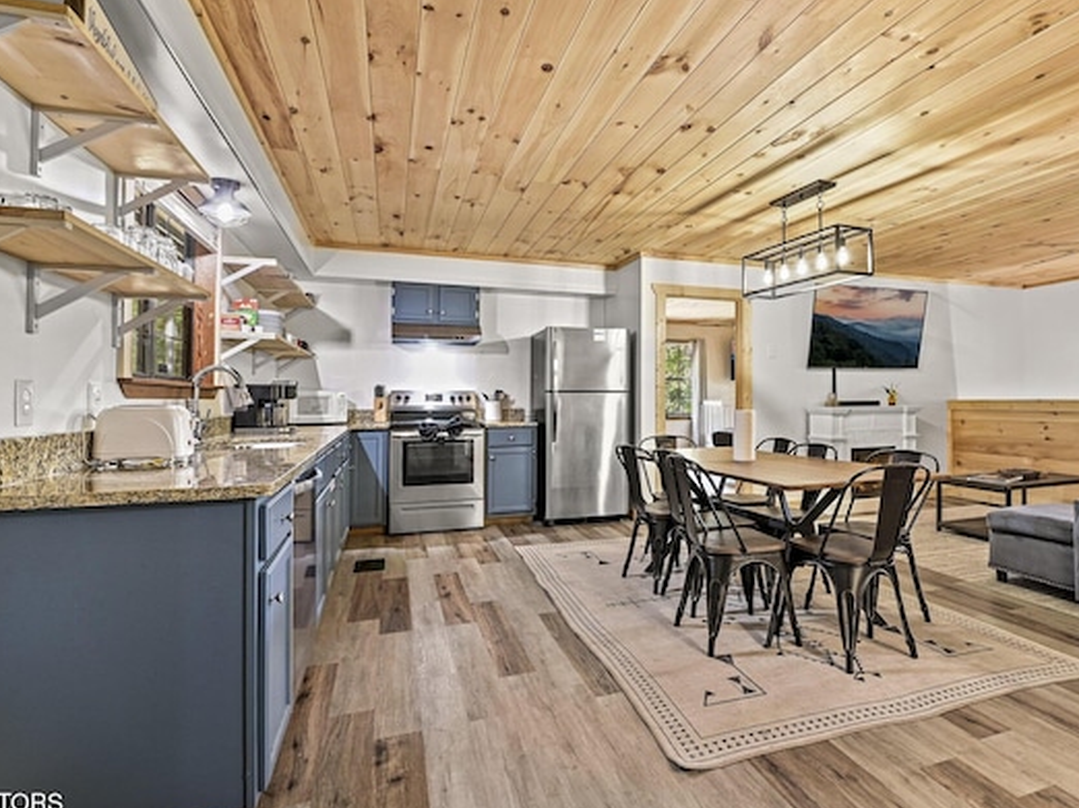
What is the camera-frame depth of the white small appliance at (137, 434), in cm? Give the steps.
Opposite edges: (92, 434), (194, 433)
Actual size across the view ≈ 33.5 cm
Apparent size = √((194 - 92)² + (434 - 433)²) = 102 px
Focal length ≈ 560 px
Depth = focal length · actual size / apparent size = 560 · 33.5 / 102 = 183.9 cm
